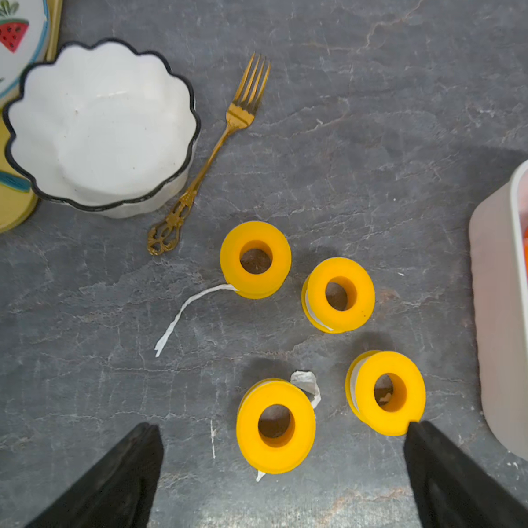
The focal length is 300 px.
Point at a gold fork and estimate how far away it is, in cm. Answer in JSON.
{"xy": [163, 239], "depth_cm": 25.4}
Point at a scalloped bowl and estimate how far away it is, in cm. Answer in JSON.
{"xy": [101, 119], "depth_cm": 26.4}
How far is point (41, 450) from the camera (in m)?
0.213
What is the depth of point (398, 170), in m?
0.306
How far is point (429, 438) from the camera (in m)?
0.081
